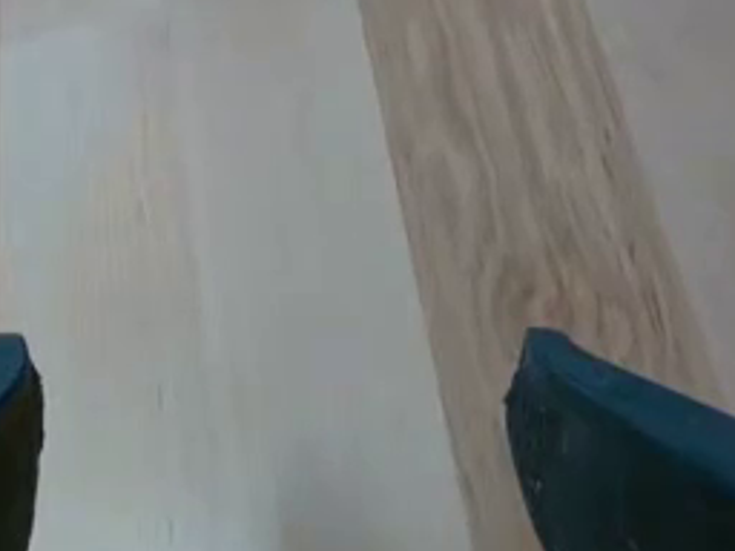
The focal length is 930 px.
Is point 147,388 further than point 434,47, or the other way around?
point 434,47

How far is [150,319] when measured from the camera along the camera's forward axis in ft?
0.618

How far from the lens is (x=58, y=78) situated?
0.212 meters

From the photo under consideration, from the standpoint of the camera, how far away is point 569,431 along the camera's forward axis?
3.81 inches

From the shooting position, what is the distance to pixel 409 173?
19.7 cm

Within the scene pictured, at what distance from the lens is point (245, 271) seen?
0.191 meters

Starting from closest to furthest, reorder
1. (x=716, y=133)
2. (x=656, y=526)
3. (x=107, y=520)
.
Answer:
(x=656, y=526) < (x=107, y=520) < (x=716, y=133)

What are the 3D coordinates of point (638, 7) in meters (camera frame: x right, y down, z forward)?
(0.056, -0.057, 0.207)

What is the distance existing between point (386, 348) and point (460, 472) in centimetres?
2.6

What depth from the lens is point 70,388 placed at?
0.184m

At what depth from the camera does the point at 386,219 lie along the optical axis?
7.61 inches

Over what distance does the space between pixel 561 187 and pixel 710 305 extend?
0.034 metres

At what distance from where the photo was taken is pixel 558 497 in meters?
0.100

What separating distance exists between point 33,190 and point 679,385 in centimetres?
13.7

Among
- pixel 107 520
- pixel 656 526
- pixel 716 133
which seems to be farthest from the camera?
pixel 716 133

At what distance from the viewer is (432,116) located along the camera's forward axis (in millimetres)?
201

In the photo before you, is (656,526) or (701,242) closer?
(656,526)

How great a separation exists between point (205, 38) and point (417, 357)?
9.0 centimetres

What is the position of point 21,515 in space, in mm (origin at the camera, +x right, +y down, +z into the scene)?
(-35, 24, 91)

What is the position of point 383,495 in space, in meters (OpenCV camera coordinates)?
(0.002, 0.039, 0.174)

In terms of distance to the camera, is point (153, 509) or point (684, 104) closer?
point (153, 509)

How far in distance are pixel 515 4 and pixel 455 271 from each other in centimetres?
6.4

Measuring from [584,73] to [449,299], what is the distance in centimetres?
5.7
